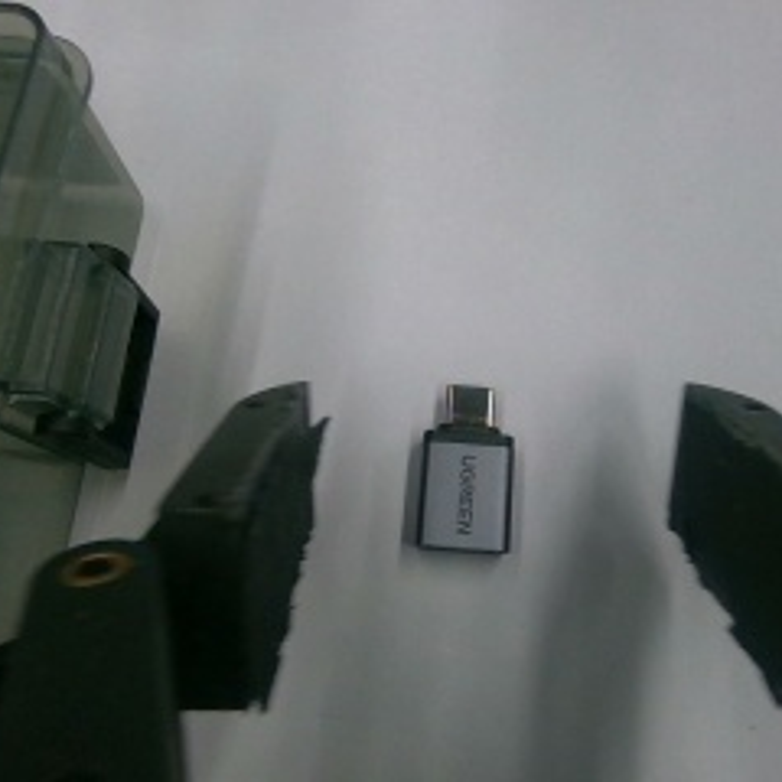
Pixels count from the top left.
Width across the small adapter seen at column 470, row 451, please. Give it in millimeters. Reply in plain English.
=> Approximately 14 mm.
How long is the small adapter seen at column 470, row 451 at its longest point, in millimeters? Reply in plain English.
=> I'd put the small adapter seen at column 470, row 451 at 25 mm.
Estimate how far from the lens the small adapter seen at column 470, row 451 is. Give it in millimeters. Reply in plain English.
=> 107 mm, roughly.
